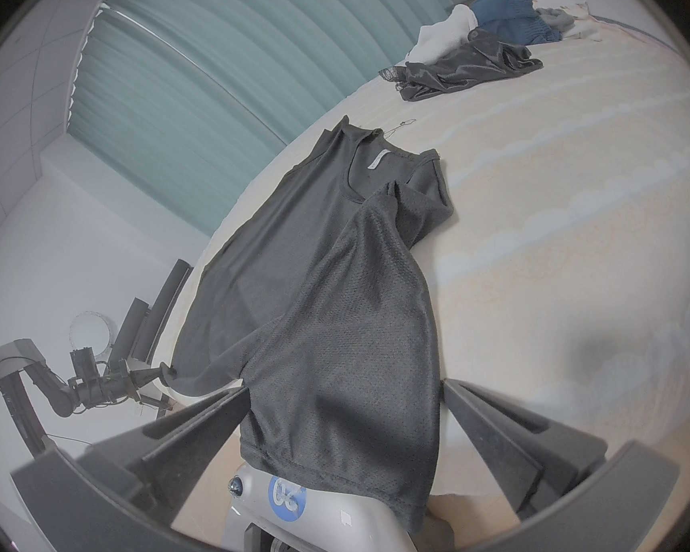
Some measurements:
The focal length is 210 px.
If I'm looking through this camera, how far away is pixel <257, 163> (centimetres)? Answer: 163.5 cm from the camera.
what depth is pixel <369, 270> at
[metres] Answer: The depth is 0.126 m.
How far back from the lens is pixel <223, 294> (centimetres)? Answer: Close to 32.8 cm.
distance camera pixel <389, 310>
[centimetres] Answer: Approximately 11.4 cm.
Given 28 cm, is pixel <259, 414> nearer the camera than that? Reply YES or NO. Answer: YES
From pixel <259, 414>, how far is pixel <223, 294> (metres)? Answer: They're about 0.255 m apart.
